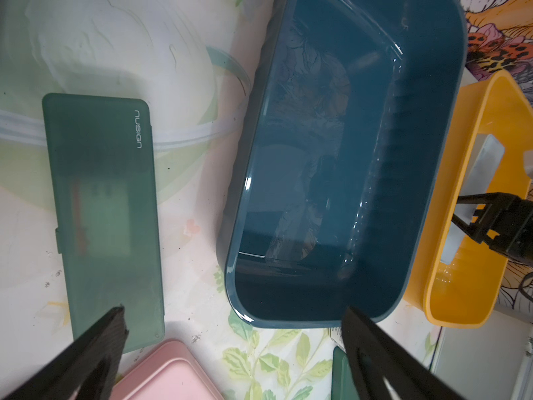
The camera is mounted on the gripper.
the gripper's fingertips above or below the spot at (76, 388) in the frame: Above
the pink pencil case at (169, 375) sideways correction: Left: 62 mm
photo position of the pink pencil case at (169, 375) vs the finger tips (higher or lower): Lower
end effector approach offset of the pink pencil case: 50 mm
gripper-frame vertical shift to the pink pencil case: Down: 144 mm
